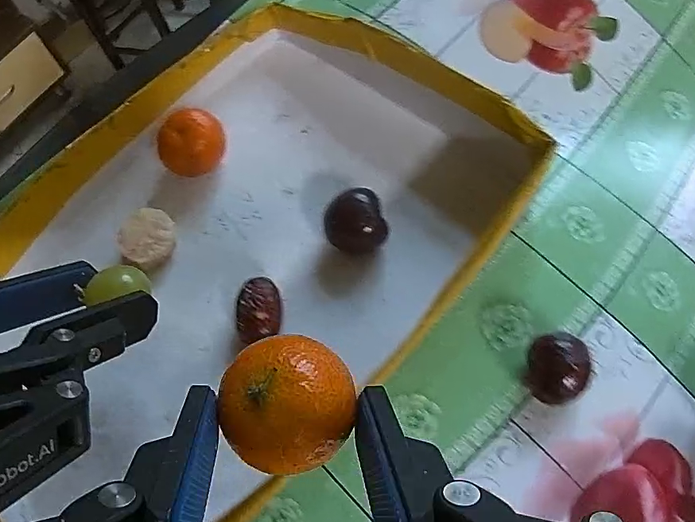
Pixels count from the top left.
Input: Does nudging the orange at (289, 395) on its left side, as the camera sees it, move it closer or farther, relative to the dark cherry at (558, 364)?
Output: closer
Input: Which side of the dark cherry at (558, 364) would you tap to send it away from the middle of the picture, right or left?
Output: left
